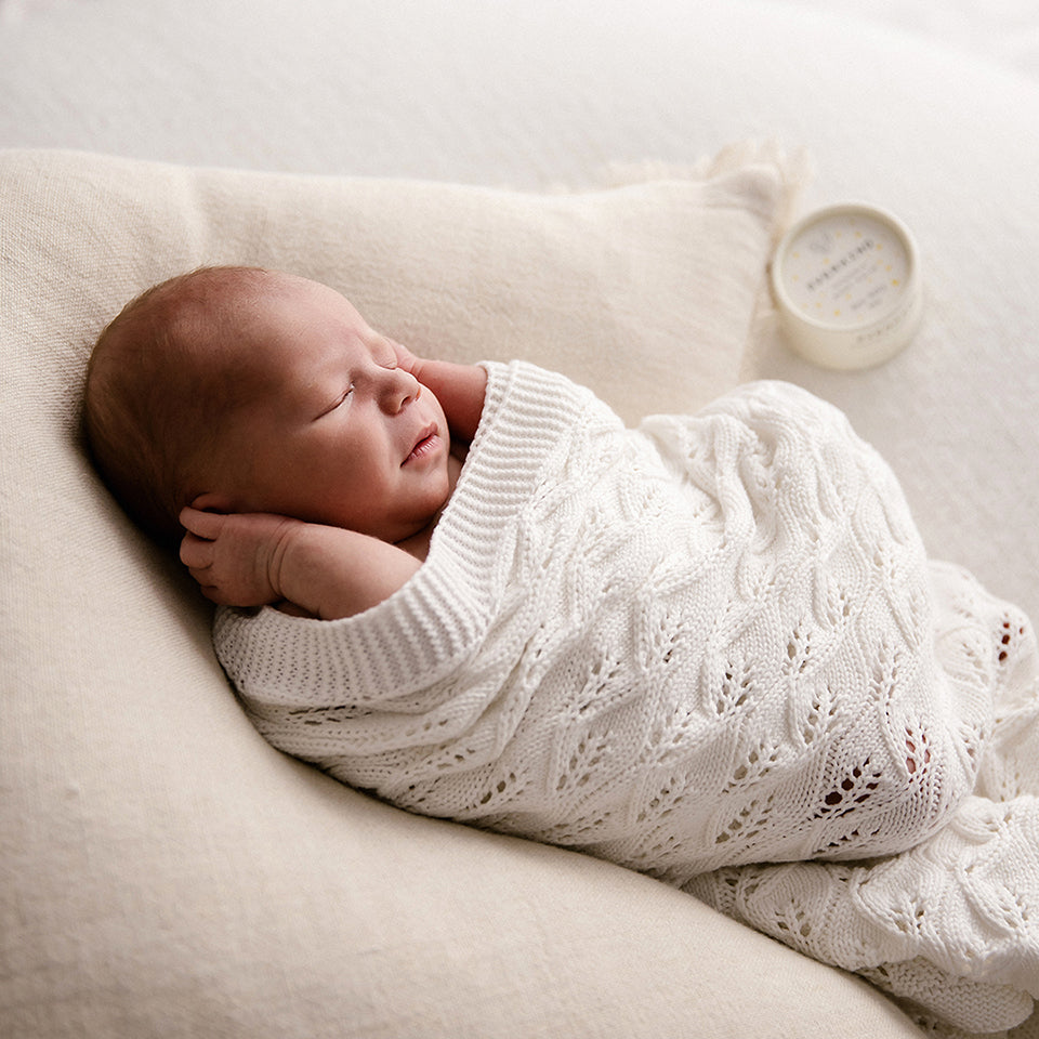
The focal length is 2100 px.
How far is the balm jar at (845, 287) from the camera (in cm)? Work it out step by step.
Endpoints: (845, 204), (845, 370)
Real span ≈ 6.7 cm
Span in pixels = 370 - 204 = 166 px
Depth = focal length × real span / span in pixels = 2100 × 6.7 / 166 = 84.8 cm
